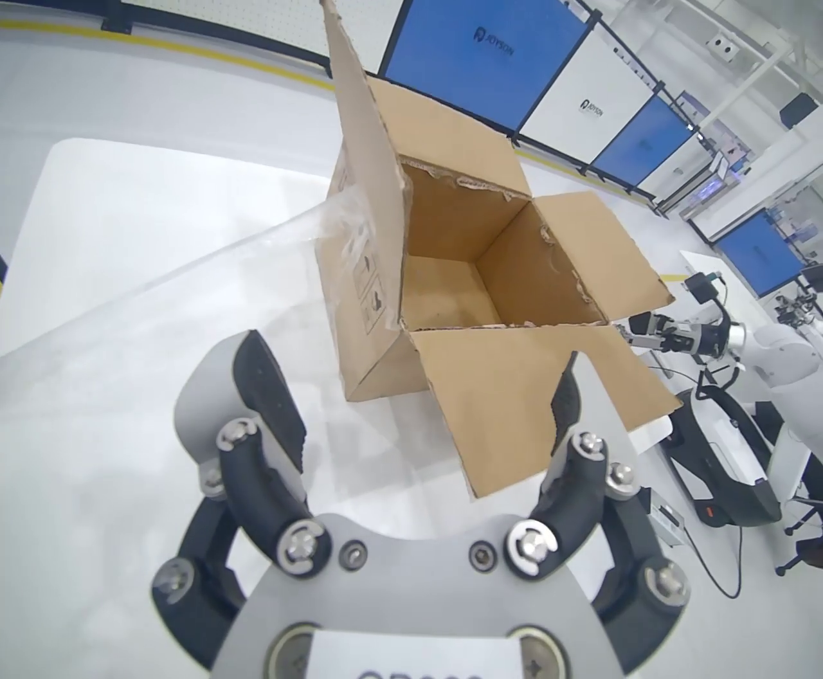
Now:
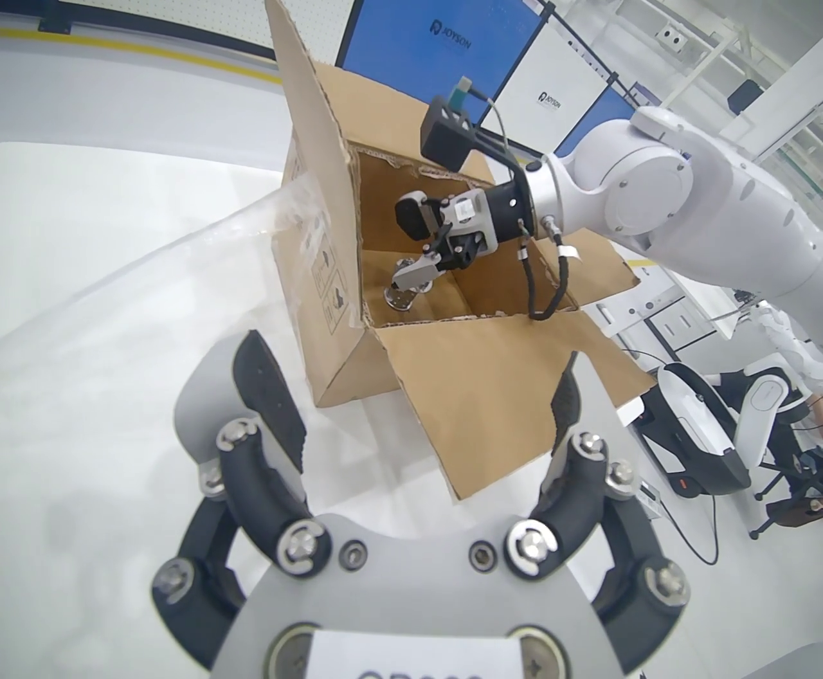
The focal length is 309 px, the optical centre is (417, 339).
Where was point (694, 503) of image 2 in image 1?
[719, 533]
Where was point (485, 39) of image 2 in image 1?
[529, 46]
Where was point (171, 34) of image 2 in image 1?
[226, 38]
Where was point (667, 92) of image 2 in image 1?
[716, 102]
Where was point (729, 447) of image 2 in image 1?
[761, 478]
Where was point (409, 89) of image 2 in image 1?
[452, 99]
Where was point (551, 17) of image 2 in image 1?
[598, 24]
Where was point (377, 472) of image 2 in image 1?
[400, 469]
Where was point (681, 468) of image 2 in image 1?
[709, 495]
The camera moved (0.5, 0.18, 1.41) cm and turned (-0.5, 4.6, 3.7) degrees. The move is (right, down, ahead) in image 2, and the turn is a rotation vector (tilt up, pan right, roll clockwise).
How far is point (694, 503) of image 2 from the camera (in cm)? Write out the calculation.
Same point in image 1: (719, 533)
Lens distortion: too large to triangulate
Depth ≈ 159.7 cm
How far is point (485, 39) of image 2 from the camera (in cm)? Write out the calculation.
Same point in image 1: (529, 46)
Lens distortion: too large to triangulate
Depth ≈ 215.9 cm
